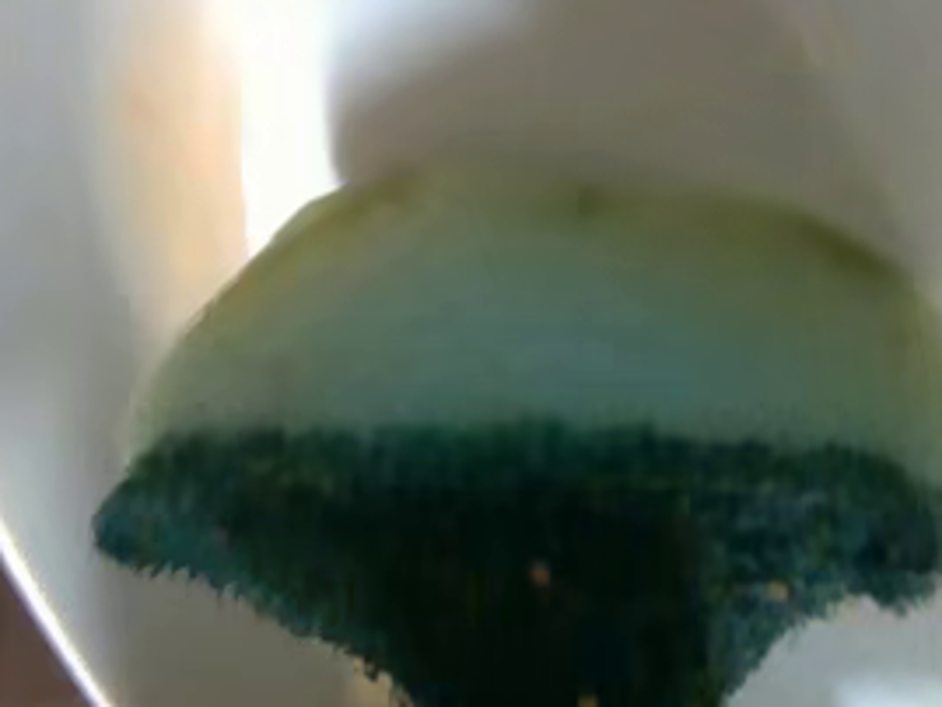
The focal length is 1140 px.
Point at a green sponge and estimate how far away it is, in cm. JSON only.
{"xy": [551, 425], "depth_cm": 7.4}
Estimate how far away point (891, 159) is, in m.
0.092
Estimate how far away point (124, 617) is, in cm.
10.3
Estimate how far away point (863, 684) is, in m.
0.102
